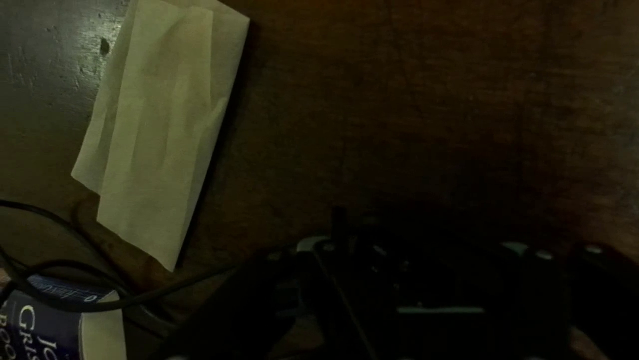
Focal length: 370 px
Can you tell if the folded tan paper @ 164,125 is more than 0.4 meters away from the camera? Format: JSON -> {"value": false}
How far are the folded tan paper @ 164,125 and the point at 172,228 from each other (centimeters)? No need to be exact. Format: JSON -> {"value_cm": 7}
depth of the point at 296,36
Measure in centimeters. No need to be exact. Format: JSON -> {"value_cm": 20}
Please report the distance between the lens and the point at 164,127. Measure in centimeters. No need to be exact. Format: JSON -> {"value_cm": 25}
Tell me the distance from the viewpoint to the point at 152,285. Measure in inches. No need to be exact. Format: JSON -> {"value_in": 11}
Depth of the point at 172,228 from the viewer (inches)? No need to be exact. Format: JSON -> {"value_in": 10}
